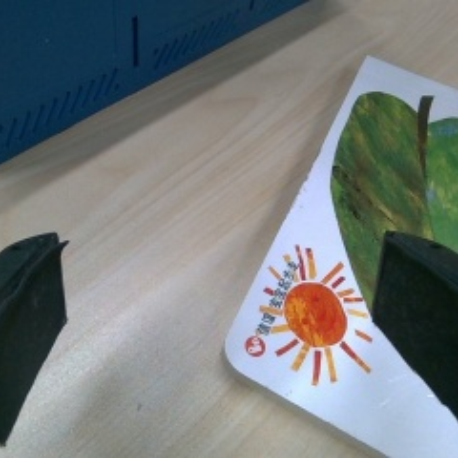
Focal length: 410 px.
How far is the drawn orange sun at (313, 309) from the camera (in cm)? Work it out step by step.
Actual span ~ 4.1 cm
Endpoints: (296, 261), (337, 374)
Span in the image = sqrt((337 - 296)**2 + (374 - 261)**2) = 120 px
Distance = focal length * actual span / span in the image = 410 * 4.1 / 120 = 14.0 cm
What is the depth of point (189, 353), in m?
0.144
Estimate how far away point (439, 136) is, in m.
0.190
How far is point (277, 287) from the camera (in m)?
0.150
